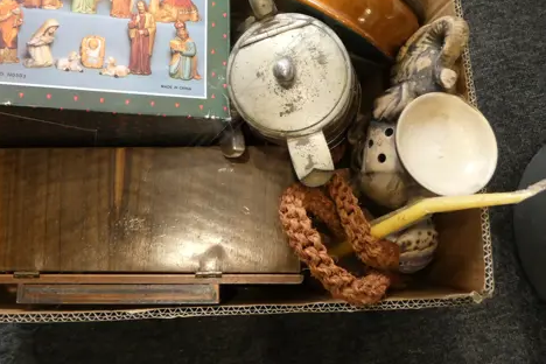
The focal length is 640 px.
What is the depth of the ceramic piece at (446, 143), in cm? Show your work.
Opposite edges: (446, 93), (446, 196)
Actual size ≈ 7.5 cm
Apparent size = 196 - 93 = 103 px
Distance = focal length · actual size / apparent size = 640 · 7.5 / 103 = 46.6 cm
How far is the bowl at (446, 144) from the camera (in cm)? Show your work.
Opposite edges: (442, 92), (442, 196)
Actual size ≈ 7.6 cm
Apparent size = 196 - 92 = 104 px
Distance = focal length · actual size / apparent size = 640 · 7.6 / 104 = 46.8 cm
